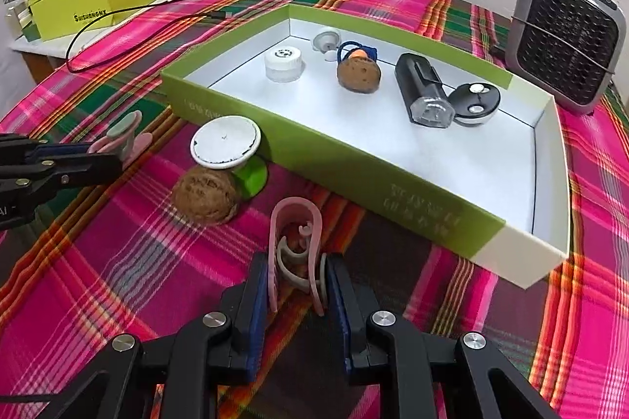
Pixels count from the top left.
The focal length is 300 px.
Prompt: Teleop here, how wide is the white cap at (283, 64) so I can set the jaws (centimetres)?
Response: 3.0 centimetres or so.

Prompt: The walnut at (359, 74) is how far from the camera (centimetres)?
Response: It's 18.7 centimetres away.

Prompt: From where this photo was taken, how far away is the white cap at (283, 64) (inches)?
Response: The camera is 8.0 inches from the white cap at (283, 64).

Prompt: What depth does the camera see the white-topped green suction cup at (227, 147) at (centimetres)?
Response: The camera is 13.4 centimetres from the white-topped green suction cup at (227, 147).

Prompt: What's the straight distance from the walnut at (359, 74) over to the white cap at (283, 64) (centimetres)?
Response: They're about 5.4 centimetres apart.

